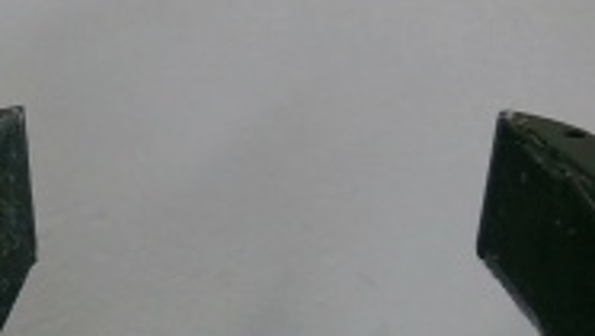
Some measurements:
Measured from the camera, the closer of the spot at pixel 567,225 and the spot at pixel 529,59 is the spot at pixel 567,225.
The picture puts the spot at pixel 276,251 at a depth of 19.0 cm.
The Euclidean distance from the spot at pixel 382,302 to the spot at pixel 276,251 measures 3.1 cm.
The estimated depth of the spot at pixel 331,206 from the camera is 19.8 cm.
The camera is separated from the spot at pixel 308,155 by 20.4 cm.
The depth of the spot at pixel 382,302 is 18.9 cm.
The spot at pixel 142,206 has a depth from the camera of 18.8 cm.
The spot at pixel 308,155 and the spot at pixel 567,225 sit about 11.8 cm from each other.
